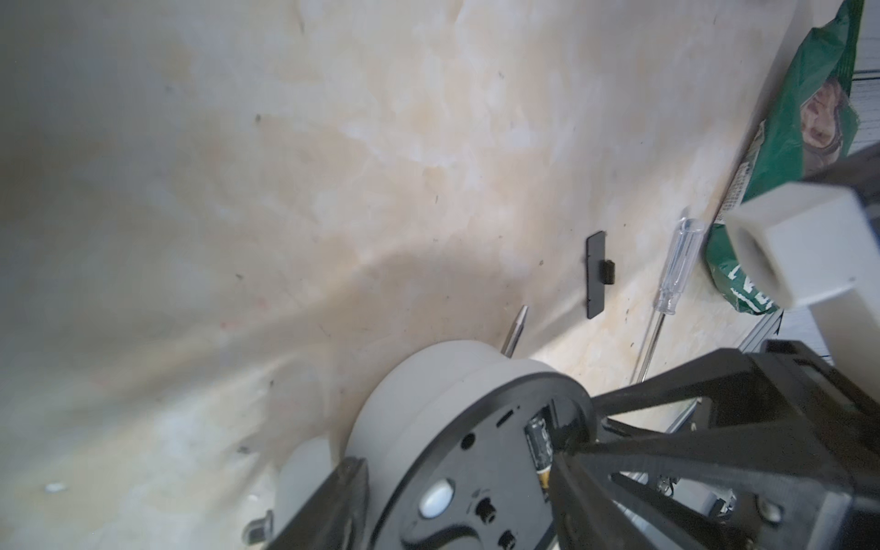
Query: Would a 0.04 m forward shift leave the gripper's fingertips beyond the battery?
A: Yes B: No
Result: A: Yes
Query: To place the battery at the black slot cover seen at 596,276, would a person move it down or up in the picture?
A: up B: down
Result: A: up
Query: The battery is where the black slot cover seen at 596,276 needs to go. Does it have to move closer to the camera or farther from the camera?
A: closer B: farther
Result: A: closer
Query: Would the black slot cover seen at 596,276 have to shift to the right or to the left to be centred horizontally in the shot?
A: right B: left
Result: B: left
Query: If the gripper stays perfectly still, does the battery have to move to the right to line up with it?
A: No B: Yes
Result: A: No
